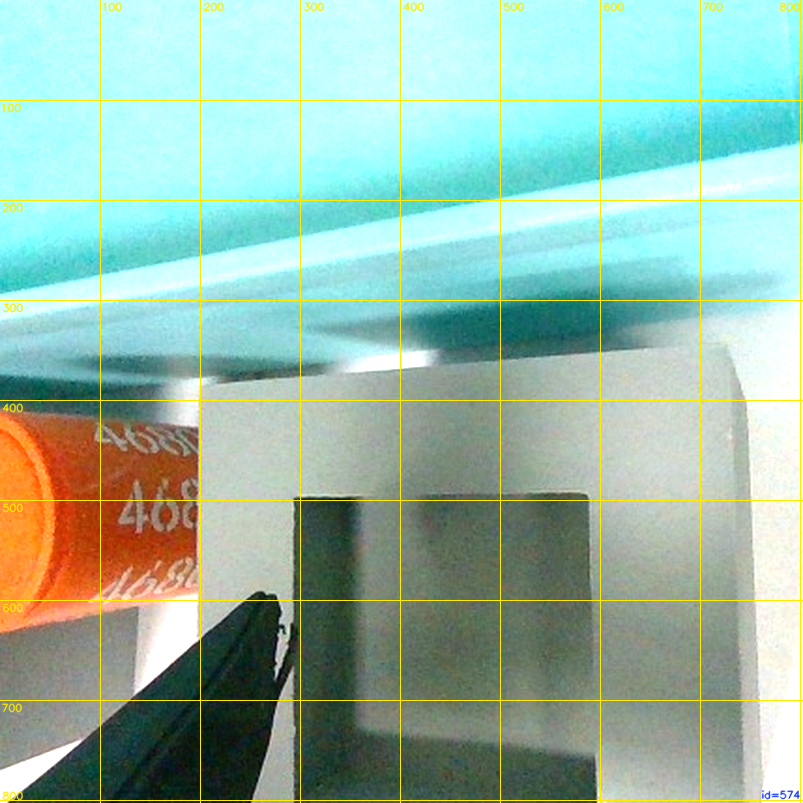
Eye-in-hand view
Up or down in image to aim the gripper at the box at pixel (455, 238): up
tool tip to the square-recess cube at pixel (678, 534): 2.0 cm
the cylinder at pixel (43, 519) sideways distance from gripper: left 9.6 cm
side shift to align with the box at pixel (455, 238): left 1.3 cm
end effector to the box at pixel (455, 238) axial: 1.9 cm
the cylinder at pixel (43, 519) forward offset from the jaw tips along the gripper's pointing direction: 4.1 cm
